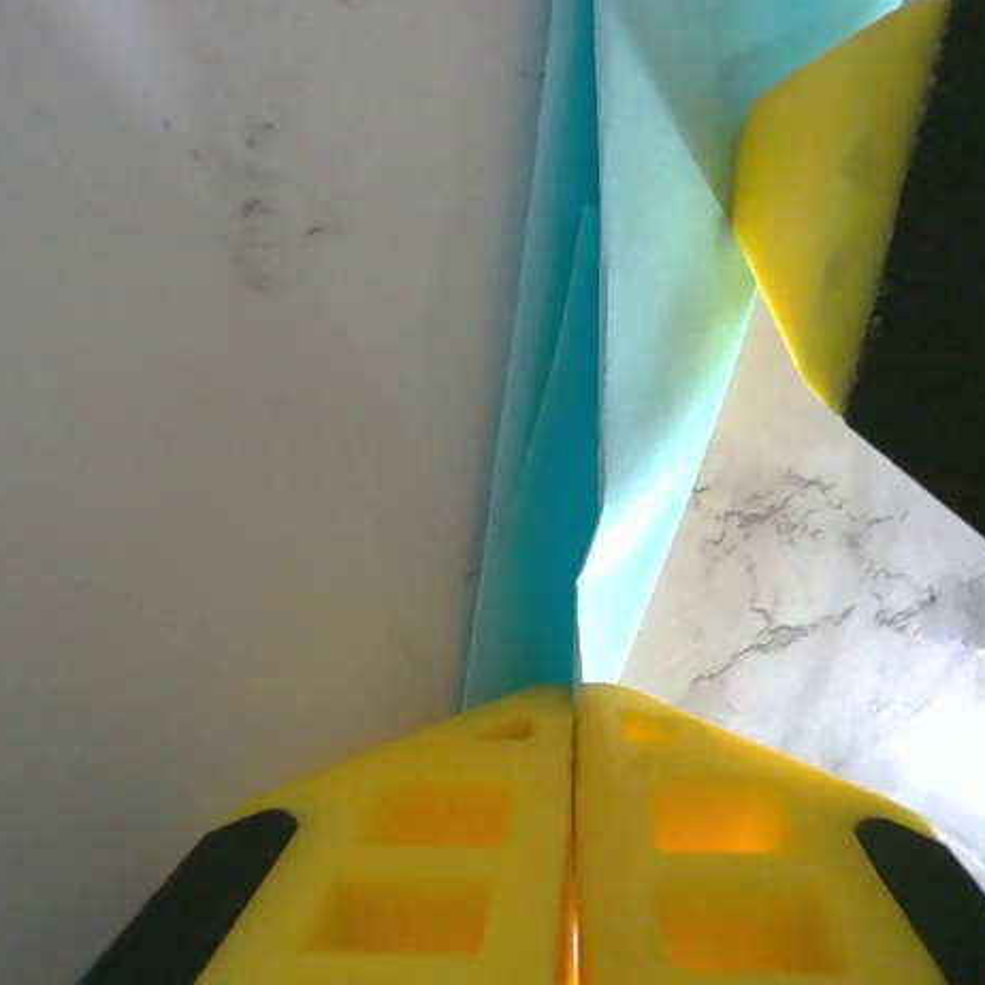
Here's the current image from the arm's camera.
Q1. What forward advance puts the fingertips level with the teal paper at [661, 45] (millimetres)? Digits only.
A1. 28

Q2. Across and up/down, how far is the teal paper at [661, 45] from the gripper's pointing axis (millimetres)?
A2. right: 8, then up: 69

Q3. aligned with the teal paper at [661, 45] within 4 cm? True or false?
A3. false

